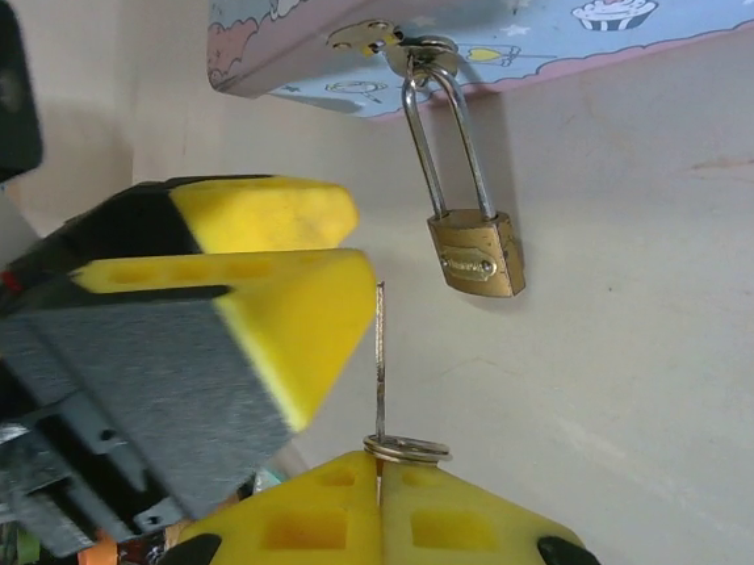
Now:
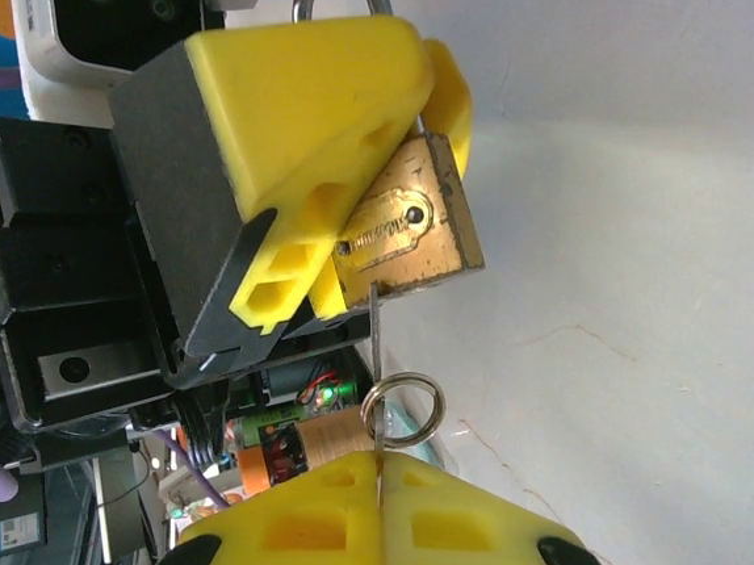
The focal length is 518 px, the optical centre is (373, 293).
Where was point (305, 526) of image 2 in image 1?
on the gripper
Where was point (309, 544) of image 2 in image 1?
on the gripper
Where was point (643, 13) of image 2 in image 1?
[535, 158]
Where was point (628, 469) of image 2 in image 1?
[513, 460]
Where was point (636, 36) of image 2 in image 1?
[530, 170]
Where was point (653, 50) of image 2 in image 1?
[541, 179]
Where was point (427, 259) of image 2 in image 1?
moved
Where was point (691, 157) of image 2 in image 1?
[563, 240]
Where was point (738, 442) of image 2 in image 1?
[591, 415]
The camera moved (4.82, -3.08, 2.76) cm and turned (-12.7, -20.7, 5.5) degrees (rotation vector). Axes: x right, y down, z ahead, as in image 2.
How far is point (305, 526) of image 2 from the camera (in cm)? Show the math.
Match in image 1: it moves with the camera, so can't triangulate
Depth ≈ 7.3 cm
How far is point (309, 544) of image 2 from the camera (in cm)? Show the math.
Match in image 1: it moves with the camera, so can't triangulate
Depth ≈ 7.2 cm
